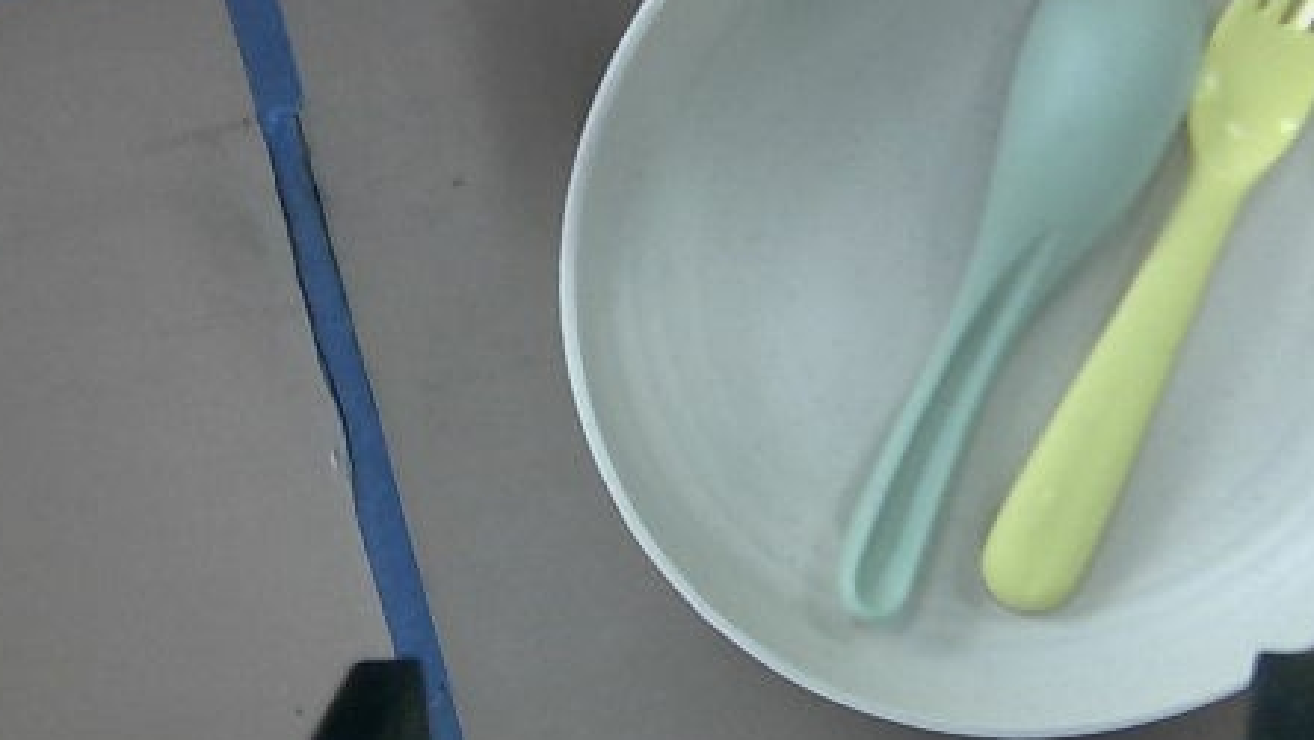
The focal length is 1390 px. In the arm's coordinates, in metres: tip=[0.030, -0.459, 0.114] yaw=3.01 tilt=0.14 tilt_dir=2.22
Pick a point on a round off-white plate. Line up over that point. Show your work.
Round off-white plate: pixel (782, 164)
Going straight down, the gripper lands at: (737, 329)
Error right in the image ≈ 0.010 m
Error up in the image ≈ 0.036 m
Image right, in the arm's axes = (cos(yaw), sin(yaw)) = (cos(3.01), sin(3.01)) = (-0.991, 0.131)
Image up, in the arm's axes = (-sin(yaw), cos(yaw)) = (-0.131, -0.991)
Move = error right × image right + error up × image up = 0.010 × (-0.991, 0.131) + 0.036 × (-0.131, -0.991) = (-0.015, -0.034) m
Goal = tip + move = (0.030, -0.459) + (-0.015, -0.034) = (0.015, -0.493) m
Distance to move = √((-0.015)² + (-0.034)²) = 0.037 m
Lined up before moving (within 0.02 m)? 0.037 ≥ 0.02, so no
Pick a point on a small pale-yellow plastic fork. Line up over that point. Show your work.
Small pale-yellow plastic fork: pixel (1282, 31)
Going straight down, the gripper lands at: (737, 329)
Error right in the image ≈ 0.110 m
Error up in the image ≈ 0.061 m
Image right, in the arm's axes = (cos(yaw), sin(yaw)) = (cos(3.01), sin(3.01)) = (-0.991, 0.131)
Image up, in the arm's axes = (-sin(yaw), cos(yaw)) = (-0.131, -0.991)
Move = error right × image right + error up × image up = 0.110 × (-0.991, 0.131) + 0.061 × (-0.131, -0.991) = (-0.117, -0.046) m
Goal = tip + move = (0.030, -0.459) + (-0.117, -0.046) = (-0.087, -0.505) m
Distance to move = √((-0.117)² + (-0.046)²) = 0.126 m
Lined up before moving (within 0.02 m)? 0.126 ≥ 0.02, so no
